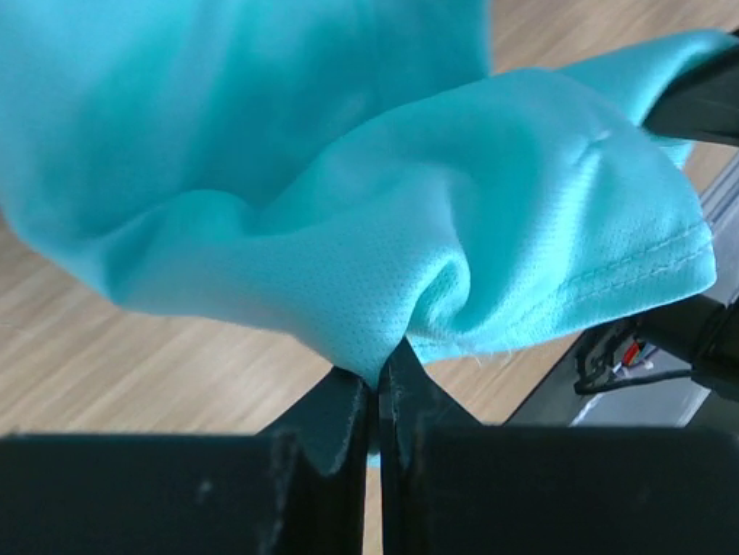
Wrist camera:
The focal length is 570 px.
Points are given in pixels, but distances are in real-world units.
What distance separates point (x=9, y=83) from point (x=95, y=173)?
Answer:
3.2 cm
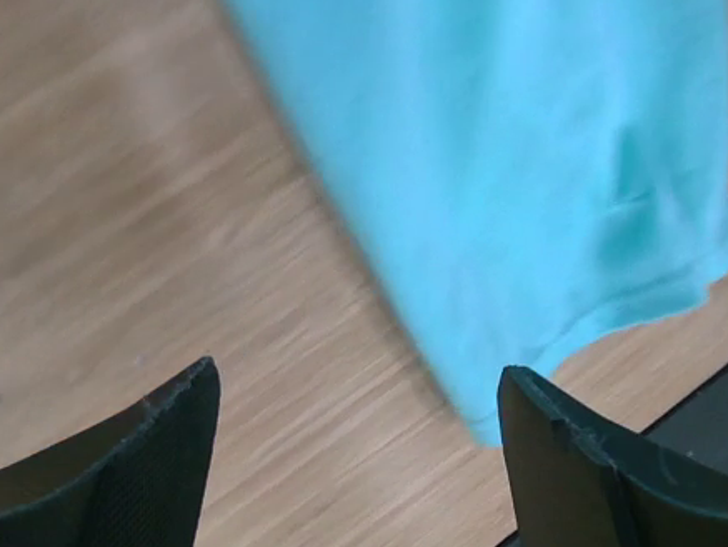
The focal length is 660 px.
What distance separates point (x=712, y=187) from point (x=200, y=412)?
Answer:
23.5 cm
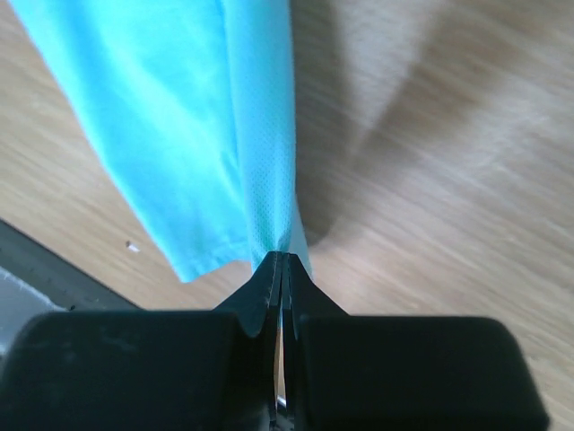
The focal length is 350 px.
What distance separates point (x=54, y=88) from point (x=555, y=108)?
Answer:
28.1 cm
